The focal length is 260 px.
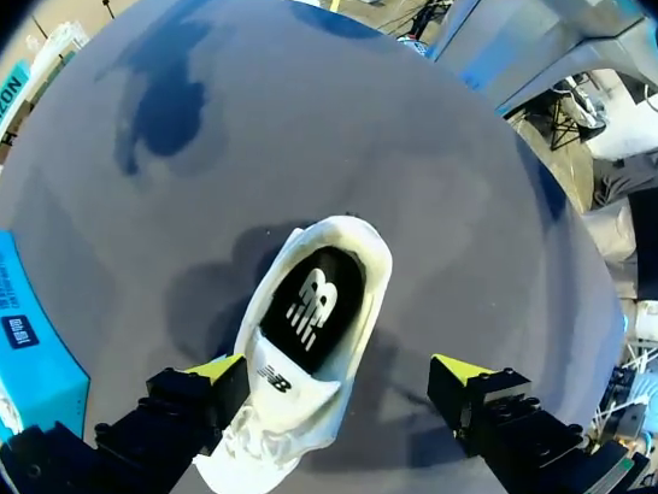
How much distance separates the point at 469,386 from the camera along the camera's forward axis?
0.067 m

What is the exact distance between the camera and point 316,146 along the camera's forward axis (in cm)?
25.2

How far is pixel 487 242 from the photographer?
263 millimetres

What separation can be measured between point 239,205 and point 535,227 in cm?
38.8

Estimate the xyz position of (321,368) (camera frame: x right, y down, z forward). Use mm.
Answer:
(-7, 90, 176)

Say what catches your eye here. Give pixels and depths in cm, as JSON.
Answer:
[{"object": "shoe", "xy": [311, 329], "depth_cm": 18.7}, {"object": "worktop", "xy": [438, 186], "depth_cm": 26.3}]

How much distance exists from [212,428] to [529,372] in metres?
0.399

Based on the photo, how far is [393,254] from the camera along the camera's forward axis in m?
0.246

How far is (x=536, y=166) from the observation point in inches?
11.75

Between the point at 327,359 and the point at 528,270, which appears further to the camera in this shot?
the point at 528,270

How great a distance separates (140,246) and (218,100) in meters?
0.187

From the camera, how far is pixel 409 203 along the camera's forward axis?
0.839ft

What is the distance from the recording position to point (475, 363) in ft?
0.792

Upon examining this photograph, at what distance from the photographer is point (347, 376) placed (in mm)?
140

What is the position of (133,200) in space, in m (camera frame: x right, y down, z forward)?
(-0.219, -0.055, 0.219)

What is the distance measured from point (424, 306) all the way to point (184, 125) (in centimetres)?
33.4

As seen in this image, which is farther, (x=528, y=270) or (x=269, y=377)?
(x=528, y=270)

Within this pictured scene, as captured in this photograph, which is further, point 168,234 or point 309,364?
point 168,234
